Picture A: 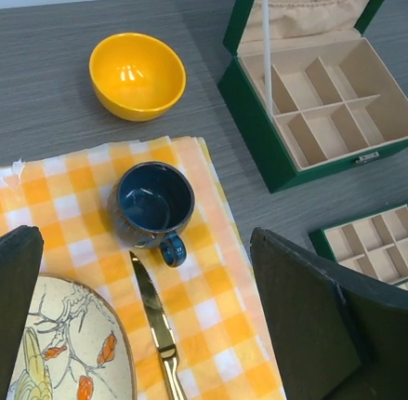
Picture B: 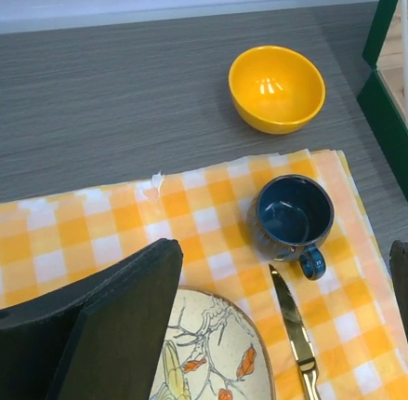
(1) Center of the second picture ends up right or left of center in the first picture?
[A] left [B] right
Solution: [A] left
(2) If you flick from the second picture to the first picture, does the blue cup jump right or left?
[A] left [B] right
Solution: [A] left
